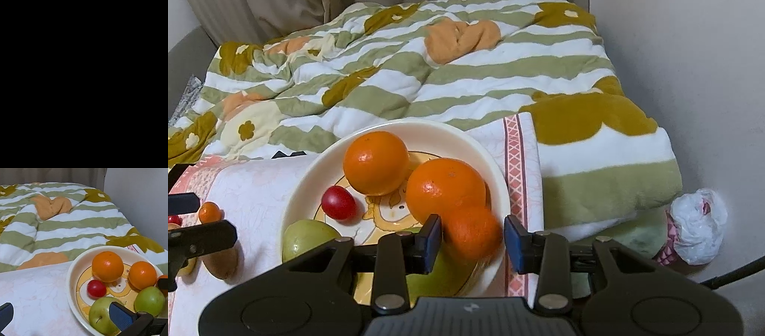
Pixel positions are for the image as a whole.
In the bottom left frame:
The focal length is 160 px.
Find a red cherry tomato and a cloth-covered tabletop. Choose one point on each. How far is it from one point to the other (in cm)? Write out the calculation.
Red cherry tomato: pixel (96, 289), depth ≈ 24.9 cm
Cloth-covered tabletop: pixel (23, 290), depth ≈ 27.2 cm
Gap across the image ≈ 12.2 cm
Depth gap = 27.2 − 24.9 = 2.3 cm
Distance = √(gap across the image² + depth gap²) = √(12.2² + 2.3²) = 12.4 cm
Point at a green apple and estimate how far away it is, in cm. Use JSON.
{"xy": [102, 317], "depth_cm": 19.8}
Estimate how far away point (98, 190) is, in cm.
101.3
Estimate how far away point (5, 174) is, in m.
1.07
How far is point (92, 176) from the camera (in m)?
1.21
